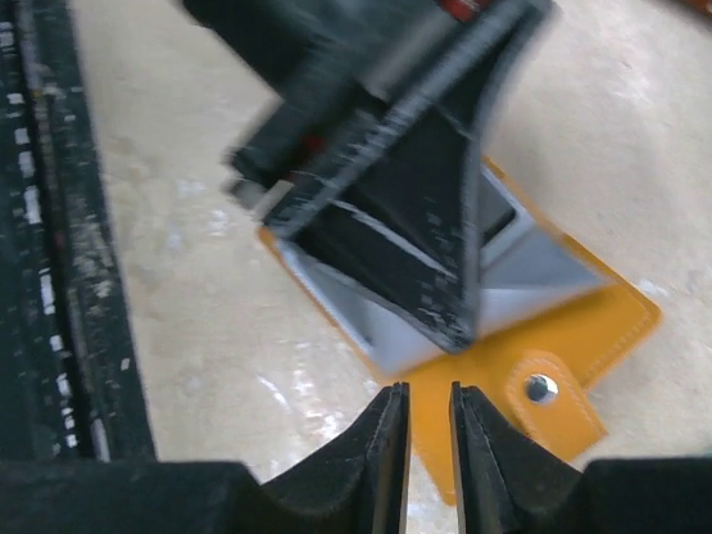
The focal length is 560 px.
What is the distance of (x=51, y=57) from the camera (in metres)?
0.314

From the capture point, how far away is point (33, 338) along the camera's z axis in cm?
29.3

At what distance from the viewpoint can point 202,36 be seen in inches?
11.55

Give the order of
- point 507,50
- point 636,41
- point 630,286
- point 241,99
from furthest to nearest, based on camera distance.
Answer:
1. point 241,99
2. point 636,41
3. point 630,286
4. point 507,50

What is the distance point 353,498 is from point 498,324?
0.168 metres

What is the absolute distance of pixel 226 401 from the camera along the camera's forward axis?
0.269 meters

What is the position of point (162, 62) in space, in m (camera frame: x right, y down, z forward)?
(-0.096, -0.103, 0.297)

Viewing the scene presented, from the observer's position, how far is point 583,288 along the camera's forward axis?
21.1 centimetres

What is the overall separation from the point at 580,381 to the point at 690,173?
108mm

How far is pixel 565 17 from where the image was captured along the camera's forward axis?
0.817ft

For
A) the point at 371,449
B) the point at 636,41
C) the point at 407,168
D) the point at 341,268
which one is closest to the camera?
the point at 371,449

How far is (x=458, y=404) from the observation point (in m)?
0.120

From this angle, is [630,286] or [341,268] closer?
[341,268]

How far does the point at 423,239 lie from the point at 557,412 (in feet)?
0.292

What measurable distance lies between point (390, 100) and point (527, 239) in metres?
0.113

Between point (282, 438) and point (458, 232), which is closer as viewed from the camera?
point (458, 232)

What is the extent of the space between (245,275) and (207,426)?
73 mm

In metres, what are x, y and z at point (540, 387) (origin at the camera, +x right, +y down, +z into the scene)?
(0.068, 0.044, 0.198)

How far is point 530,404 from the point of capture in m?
0.198

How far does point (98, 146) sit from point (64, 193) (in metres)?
0.029

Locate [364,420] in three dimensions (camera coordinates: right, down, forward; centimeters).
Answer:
(0.2, 3.1, 11.1)

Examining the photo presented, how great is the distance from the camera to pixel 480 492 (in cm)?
7.3

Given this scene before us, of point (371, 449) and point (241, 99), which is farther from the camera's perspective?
point (241, 99)
